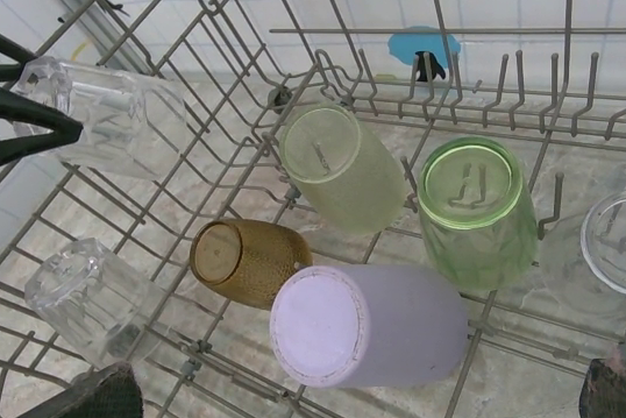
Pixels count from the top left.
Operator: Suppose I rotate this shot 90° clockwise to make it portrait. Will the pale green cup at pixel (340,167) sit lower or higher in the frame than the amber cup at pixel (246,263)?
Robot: Lower
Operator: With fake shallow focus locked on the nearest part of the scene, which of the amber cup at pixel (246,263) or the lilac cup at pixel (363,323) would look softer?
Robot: The amber cup
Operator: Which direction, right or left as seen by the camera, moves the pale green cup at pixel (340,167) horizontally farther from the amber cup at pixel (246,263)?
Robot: Right
